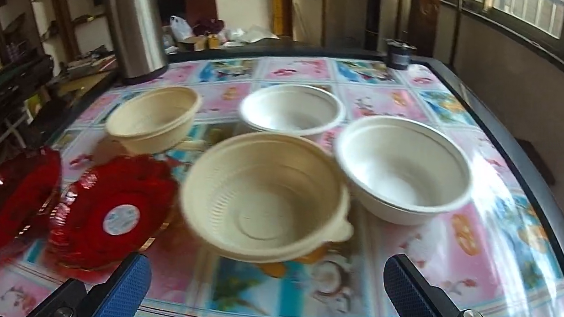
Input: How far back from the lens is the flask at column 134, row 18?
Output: 49.1 cm.
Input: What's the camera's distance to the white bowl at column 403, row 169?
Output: 30.7 cm.
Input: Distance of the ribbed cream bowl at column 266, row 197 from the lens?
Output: 29.0 cm.
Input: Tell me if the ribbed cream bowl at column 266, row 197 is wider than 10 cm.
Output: Yes.
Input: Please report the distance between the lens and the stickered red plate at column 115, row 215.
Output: 28.3 cm.
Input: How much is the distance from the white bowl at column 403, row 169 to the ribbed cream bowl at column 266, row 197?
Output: 16.6 cm.
